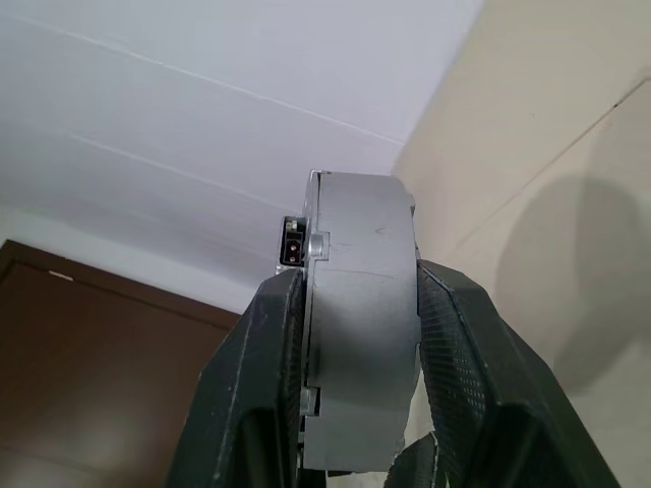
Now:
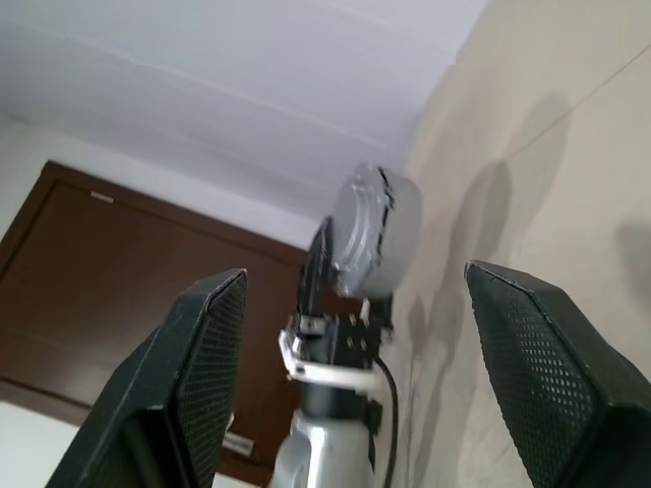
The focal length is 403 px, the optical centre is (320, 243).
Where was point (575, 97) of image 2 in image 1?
[499, 195]
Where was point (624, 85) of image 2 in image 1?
[531, 192]
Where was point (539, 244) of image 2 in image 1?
hidden
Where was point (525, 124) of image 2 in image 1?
[464, 213]
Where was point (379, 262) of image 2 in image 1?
moved
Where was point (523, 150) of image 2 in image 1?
[464, 237]
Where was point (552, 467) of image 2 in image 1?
on the gripper
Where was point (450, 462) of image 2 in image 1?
out of view
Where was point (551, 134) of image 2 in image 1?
[484, 225]
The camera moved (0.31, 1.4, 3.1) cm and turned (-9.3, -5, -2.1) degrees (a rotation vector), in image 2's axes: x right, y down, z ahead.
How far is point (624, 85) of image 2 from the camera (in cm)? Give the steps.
Match in image 1: (531, 192)
Lens distortion: small
Without the rotation = (531, 192) rotated by (9.3, 5, 2.1) degrees = (590, 128)
Disparity in y = 128 - 85 = 43 px
Pixels from centre = 128 - 243 = -115 px
Depth = (focal length * move down - pixels from centre * move ahead) / disparity = (403 * 1.4 - (-115) * 3.1) / 43 = (564.2 - (-356.5)) / 43 = 920.7 / 43 = 21.4 cm
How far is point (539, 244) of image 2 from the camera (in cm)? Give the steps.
Match in image 1: hidden, so can't triangulate
Estimated depth ~ 23.6 cm
